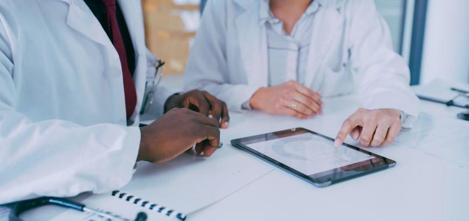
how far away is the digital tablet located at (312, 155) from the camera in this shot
Approx. 0.987 metres

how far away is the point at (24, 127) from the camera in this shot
Approx. 0.868 metres

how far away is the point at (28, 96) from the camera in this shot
Approx. 1.032 metres

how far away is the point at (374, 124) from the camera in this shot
Approx. 1.056 metres

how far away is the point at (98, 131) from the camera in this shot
Approx. 0.893 metres

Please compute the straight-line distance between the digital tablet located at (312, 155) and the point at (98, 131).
Approx. 0.338 metres

